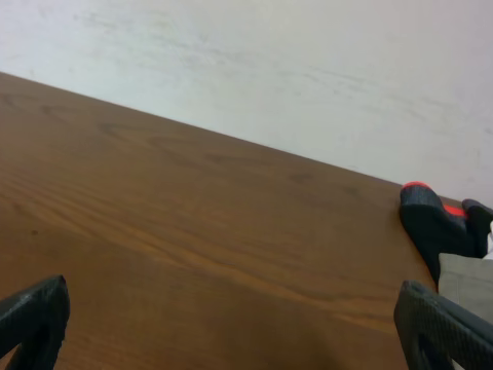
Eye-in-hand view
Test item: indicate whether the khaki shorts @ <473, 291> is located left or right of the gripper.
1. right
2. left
1
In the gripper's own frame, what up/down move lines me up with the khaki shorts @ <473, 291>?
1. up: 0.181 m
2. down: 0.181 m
2
